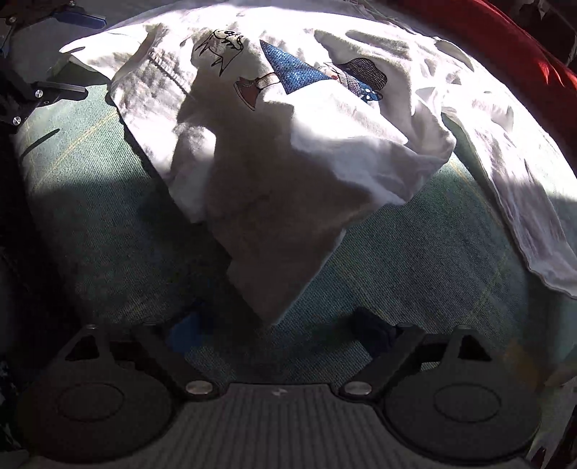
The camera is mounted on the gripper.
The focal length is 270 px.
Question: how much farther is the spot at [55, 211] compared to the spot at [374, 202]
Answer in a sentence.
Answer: The extra depth of the spot at [55, 211] over the spot at [374, 202] is 0.029 meters.

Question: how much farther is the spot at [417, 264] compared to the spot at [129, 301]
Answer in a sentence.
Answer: The extra depth of the spot at [417, 264] over the spot at [129, 301] is 0.023 meters.

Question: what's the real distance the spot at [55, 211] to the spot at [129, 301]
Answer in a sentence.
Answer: The vector from the spot at [55, 211] to the spot at [129, 301] has a length of 0.105 meters.

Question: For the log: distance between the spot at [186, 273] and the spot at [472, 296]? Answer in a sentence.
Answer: The real-world distance between the spot at [186, 273] and the spot at [472, 296] is approximately 0.203 meters.

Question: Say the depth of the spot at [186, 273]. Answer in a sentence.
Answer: From the viewpoint of this photo, the spot at [186, 273] is 0.152 meters away.

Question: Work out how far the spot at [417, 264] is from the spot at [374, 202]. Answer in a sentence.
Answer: The spot at [417, 264] and the spot at [374, 202] sit about 0.071 meters from each other.

